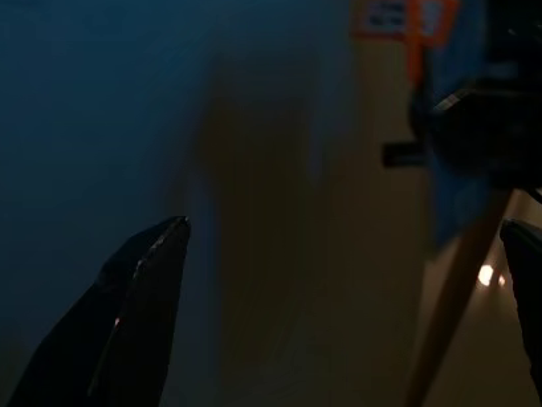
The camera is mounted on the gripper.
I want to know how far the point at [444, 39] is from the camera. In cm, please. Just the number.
14.5
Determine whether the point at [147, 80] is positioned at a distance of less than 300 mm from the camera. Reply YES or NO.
YES
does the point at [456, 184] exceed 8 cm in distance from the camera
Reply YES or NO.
YES
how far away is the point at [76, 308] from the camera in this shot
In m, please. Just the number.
0.080
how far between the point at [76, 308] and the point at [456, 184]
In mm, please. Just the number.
125
